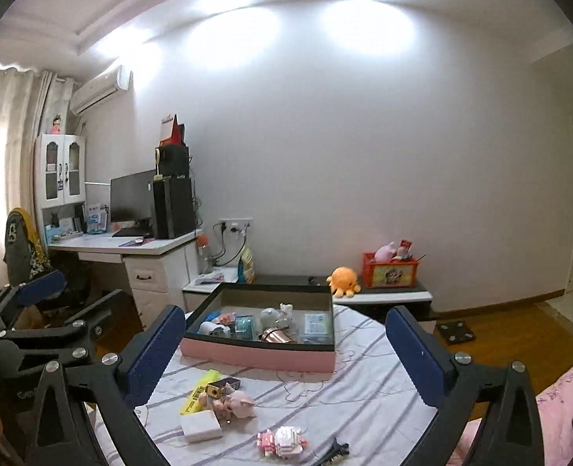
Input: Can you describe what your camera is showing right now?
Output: My gripper's dark jaws are in front of a white marble-patterned surface with several small objects and an open bin of items on it, in a room with a desk, a monitor and a wall-mounted air conditioner.
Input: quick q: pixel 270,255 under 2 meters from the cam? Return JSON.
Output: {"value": true}
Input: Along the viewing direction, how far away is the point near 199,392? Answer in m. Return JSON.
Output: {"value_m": 0.28}
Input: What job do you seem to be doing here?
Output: It looks like I am sorting or tidying small objects, probably moving them into or out of the open bin.
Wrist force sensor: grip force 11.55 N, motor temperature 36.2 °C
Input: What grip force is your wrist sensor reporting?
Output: The grip force is 11.55 N.
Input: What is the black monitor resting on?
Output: The black monitor is on the white desk at the left side of the room.
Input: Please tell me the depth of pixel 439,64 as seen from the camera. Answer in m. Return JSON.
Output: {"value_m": 1.17}
